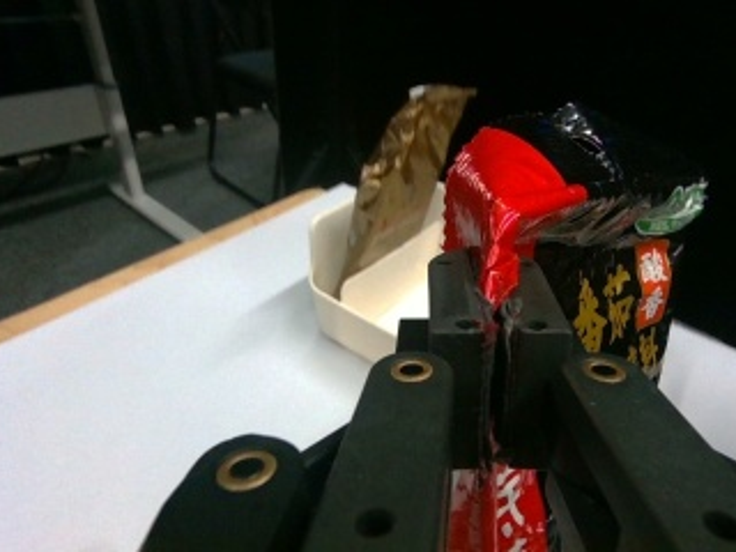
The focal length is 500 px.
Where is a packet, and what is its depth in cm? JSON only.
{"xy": [405, 162], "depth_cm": 33.3}
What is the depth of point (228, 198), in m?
1.773
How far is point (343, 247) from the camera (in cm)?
38.0
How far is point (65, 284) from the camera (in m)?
1.350
